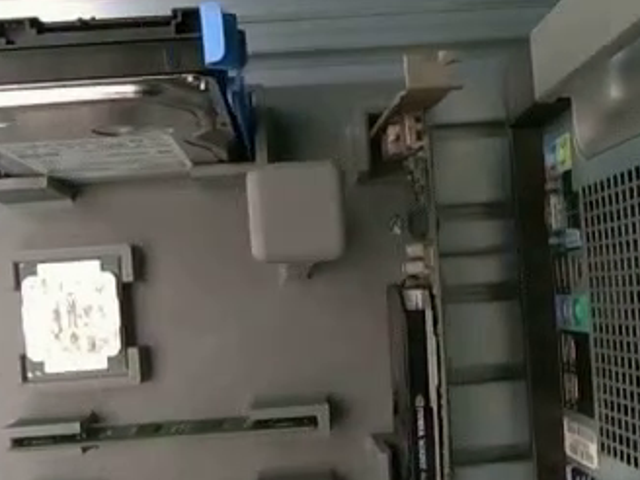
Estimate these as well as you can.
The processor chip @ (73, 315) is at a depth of 13.6 in.
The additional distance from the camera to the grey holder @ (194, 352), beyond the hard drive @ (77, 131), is 4.0 in.
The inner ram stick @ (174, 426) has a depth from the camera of 13.9 in.
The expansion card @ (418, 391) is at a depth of 11.4 in.
